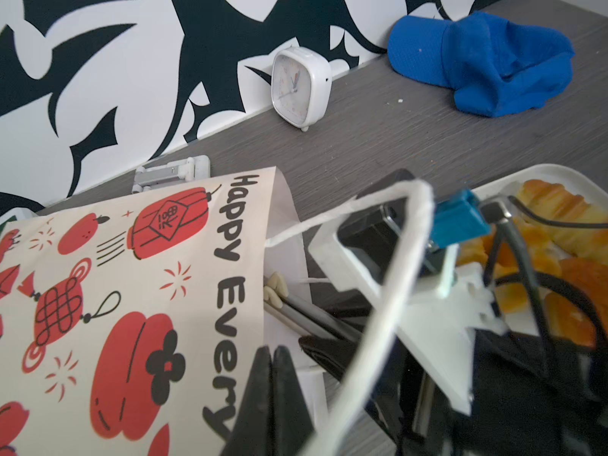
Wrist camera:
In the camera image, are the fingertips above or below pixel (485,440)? above
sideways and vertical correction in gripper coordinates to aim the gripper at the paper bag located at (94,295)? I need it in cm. 11.8 to the left, 3.4 down
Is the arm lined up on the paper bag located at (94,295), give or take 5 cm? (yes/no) no
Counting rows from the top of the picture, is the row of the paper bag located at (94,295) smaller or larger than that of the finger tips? smaller
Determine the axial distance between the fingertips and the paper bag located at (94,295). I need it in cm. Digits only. 7.2
